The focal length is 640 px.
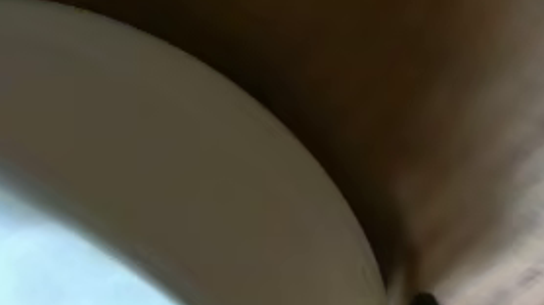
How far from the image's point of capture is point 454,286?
97 mm

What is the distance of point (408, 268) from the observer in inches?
3.82

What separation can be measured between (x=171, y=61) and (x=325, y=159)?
0.083 ft

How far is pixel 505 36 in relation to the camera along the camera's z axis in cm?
7.6

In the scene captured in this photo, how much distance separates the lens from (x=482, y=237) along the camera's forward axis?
0.091m

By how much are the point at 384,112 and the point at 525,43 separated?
0.021m

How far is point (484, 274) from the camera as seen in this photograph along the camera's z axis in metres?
0.094

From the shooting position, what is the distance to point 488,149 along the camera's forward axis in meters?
0.084

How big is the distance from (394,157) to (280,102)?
0.018 meters

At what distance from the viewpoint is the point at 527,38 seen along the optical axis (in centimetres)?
7.5

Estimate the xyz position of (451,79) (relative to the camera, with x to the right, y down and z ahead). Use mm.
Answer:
(24, -10, 81)

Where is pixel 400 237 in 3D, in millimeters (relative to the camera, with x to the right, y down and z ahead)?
(19, 13, 95)

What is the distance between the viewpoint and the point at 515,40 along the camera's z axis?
0.076m

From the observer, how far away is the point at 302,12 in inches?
3.19

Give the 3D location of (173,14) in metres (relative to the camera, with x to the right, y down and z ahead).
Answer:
(-0.013, -0.018, 0.086)

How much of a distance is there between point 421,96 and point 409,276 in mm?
31
